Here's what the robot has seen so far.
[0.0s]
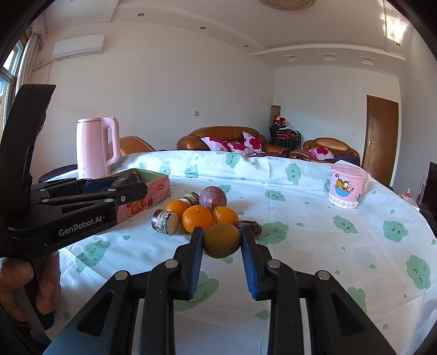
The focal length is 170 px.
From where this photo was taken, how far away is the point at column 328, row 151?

Around 9.2 feet

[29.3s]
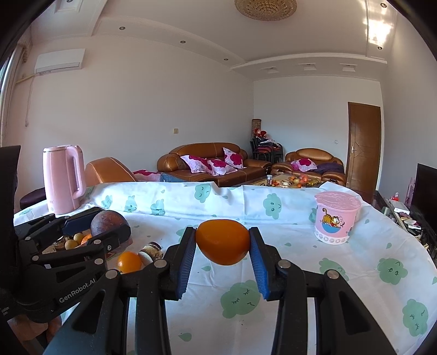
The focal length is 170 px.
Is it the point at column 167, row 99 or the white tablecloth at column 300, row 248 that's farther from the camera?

The point at column 167, row 99

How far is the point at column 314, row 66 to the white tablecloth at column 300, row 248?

Around 13.6 feet

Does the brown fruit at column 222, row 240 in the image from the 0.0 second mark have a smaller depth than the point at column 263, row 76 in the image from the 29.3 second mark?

Yes

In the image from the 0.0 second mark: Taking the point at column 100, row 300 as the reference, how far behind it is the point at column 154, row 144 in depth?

Around 7.6 feet

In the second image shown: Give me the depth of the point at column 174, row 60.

Around 7.6 feet

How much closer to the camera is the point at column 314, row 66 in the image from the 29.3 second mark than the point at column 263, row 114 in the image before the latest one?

4.3 feet

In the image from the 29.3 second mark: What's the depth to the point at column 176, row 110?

Around 8.6 feet

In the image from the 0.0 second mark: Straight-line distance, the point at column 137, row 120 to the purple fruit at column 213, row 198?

Around 7.8 feet

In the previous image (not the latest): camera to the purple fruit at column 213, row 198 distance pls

Around 0.9 feet

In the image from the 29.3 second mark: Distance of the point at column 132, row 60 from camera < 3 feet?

No

